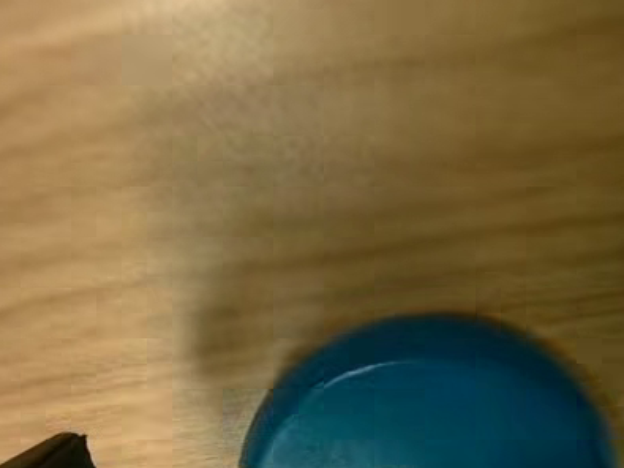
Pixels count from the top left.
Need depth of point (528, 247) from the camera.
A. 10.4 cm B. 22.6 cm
A.
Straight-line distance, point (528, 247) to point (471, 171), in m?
0.017 m
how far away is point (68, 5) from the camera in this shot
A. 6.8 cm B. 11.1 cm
B.
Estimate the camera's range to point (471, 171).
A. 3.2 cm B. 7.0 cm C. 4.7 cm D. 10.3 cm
D.
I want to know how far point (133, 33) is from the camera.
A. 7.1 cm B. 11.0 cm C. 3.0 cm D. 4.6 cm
B.
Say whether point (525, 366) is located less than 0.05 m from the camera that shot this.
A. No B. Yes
A.
